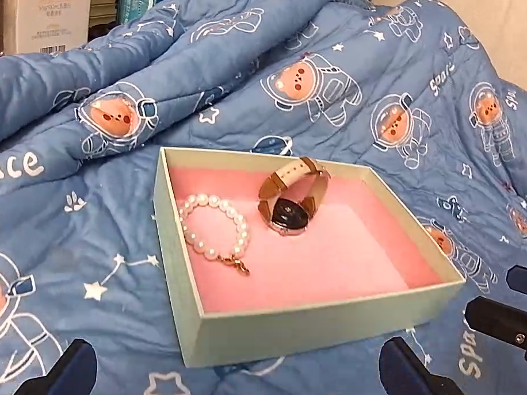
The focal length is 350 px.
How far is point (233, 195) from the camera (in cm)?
29.3
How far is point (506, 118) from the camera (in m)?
0.411
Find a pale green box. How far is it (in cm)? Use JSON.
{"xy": [212, 338], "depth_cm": 16.1}
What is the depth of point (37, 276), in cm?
18.1
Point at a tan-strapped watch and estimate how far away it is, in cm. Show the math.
Pixel: (289, 217)
Endpoints: (270, 227), (313, 160)
Apparent size = √((313 - 270)² + (227 - 160)²) = 80 px
Actual size ≈ 6.3 cm
Distance from the camera = focal length · actual size / apparent size = 350 · 6.3 / 80 = 27.6 cm
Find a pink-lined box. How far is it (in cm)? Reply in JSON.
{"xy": [366, 271], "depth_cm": 27.6}
